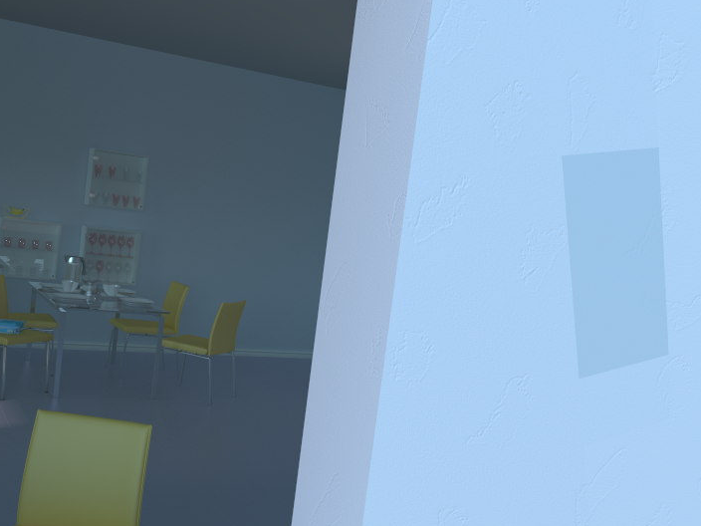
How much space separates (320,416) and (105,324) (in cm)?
642

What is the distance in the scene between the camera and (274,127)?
7.86 m

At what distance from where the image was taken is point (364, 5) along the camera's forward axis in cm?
124

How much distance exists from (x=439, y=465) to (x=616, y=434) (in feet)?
1.05

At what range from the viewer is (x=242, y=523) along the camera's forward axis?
380cm

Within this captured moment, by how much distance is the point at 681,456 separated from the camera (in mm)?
1393

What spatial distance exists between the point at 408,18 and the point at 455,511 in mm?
655

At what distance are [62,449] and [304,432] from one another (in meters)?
1.53

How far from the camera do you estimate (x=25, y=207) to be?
22.8 feet

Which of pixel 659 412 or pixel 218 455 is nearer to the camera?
pixel 659 412

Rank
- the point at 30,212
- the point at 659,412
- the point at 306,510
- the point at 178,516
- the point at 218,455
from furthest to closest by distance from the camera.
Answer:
the point at 30,212 → the point at 218,455 → the point at 178,516 → the point at 659,412 → the point at 306,510

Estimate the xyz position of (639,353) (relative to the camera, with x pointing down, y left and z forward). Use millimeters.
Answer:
(136, -436, 1322)

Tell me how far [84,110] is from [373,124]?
20.9 ft

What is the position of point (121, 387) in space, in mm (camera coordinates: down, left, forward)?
(861, 1585, 6110)

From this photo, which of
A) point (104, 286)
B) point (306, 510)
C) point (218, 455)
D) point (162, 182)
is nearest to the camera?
point (306, 510)

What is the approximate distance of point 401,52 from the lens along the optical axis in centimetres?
114

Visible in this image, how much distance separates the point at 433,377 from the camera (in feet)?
3.77

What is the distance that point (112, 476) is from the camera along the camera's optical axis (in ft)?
8.39

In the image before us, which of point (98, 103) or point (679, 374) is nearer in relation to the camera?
point (679, 374)

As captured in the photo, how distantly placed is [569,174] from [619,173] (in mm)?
94

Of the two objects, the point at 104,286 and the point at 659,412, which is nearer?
the point at 659,412

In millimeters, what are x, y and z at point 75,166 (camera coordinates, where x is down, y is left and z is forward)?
(-765, 2197, 7106)

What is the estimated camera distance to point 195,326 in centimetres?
772
